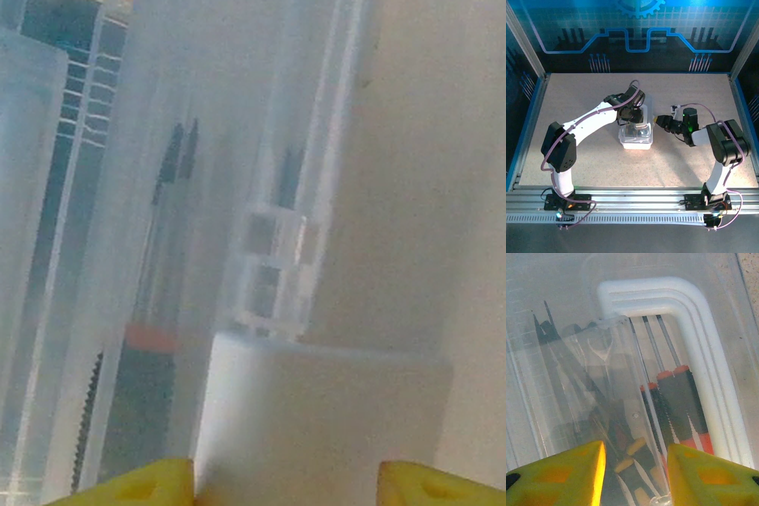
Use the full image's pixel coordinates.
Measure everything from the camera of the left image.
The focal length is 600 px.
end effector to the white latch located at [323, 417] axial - 0.8 centimetres
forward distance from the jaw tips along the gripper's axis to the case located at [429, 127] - 4.1 centimetres
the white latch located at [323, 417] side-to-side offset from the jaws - right 0.5 centimetres
